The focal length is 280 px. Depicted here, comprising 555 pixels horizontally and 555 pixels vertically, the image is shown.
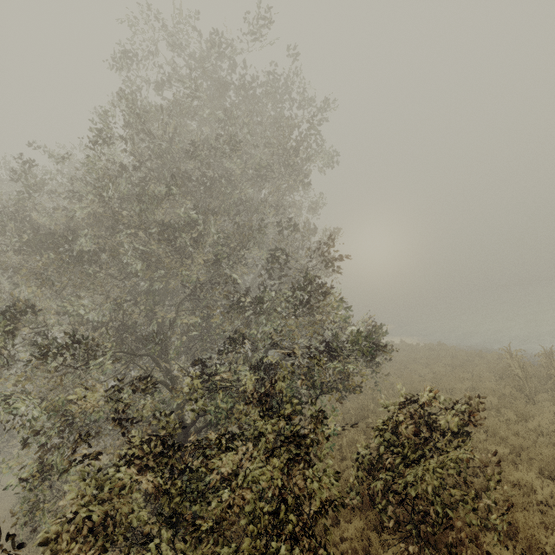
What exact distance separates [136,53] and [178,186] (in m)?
5.56

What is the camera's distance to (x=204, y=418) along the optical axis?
1021 centimetres

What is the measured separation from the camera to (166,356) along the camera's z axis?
8.50 meters

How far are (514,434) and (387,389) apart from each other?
6.20 m

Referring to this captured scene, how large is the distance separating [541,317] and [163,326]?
33856 millimetres

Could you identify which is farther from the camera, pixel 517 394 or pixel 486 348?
pixel 486 348

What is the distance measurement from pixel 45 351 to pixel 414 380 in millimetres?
17423

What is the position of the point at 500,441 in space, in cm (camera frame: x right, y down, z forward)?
(727, 535, 904)

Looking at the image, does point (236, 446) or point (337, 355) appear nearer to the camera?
point (236, 446)

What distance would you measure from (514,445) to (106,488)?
1072 cm

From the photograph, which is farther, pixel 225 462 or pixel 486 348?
pixel 486 348

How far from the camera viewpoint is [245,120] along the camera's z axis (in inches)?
332

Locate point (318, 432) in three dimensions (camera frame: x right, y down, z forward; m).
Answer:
(0.71, 2.66, 4.77)

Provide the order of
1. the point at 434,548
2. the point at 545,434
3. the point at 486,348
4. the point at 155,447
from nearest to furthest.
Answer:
1. the point at 155,447
2. the point at 434,548
3. the point at 545,434
4. the point at 486,348

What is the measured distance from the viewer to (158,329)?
29.2 ft

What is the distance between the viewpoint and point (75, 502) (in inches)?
122

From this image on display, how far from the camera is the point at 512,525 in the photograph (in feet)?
19.9

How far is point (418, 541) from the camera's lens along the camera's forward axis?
5.95 meters

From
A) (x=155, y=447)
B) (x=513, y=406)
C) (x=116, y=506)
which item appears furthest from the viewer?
(x=513, y=406)

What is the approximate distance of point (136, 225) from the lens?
6891 millimetres
